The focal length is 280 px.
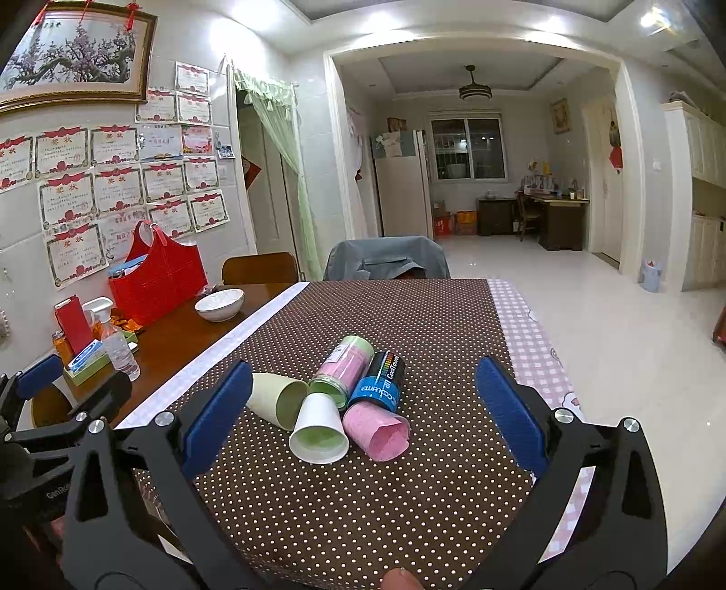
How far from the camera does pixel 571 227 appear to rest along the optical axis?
3.023m

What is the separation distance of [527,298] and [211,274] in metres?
2.364

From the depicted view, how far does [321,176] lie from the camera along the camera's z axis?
239.4 centimetres

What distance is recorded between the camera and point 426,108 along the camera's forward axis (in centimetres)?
418.5

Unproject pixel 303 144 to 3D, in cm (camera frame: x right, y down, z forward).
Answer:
(-54.8, -124.6, 231.9)

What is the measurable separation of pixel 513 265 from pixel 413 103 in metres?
3.300

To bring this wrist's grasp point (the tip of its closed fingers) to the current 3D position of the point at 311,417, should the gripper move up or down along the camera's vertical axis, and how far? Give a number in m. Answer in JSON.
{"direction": "down", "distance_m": 0.129}

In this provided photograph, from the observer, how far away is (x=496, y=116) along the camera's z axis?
12.920 ft

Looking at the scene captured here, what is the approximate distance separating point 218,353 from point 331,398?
36.6 cm

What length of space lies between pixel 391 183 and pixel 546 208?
2.222 meters

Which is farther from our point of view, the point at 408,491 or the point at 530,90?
the point at 530,90

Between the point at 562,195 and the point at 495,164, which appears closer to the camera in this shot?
the point at 562,195

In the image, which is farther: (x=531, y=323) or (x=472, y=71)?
(x=472, y=71)

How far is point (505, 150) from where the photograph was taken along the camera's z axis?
4.116 metres

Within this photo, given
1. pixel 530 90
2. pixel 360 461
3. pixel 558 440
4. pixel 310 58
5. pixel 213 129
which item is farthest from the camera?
pixel 530 90

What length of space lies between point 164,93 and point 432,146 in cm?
444.0

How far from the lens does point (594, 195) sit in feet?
8.725

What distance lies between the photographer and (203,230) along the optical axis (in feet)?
4.307

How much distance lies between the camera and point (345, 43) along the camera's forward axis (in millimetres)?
1910

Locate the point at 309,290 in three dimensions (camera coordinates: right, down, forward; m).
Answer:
(-0.178, 0.032, 0.907)

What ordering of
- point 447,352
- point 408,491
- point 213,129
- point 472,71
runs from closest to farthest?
point 408,491, point 447,352, point 213,129, point 472,71

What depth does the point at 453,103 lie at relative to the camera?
4.065 meters

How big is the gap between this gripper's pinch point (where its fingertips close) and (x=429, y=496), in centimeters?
24.2

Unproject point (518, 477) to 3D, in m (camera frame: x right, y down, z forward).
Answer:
(0.179, 0.228, 0.228)

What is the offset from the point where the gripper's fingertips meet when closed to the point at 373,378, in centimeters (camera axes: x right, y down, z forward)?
(1.3, 9.8, 24.1)

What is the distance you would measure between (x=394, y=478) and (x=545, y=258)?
3.590 meters

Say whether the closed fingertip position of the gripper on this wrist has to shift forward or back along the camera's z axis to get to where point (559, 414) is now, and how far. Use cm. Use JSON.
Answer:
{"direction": "back", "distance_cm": 6.5}
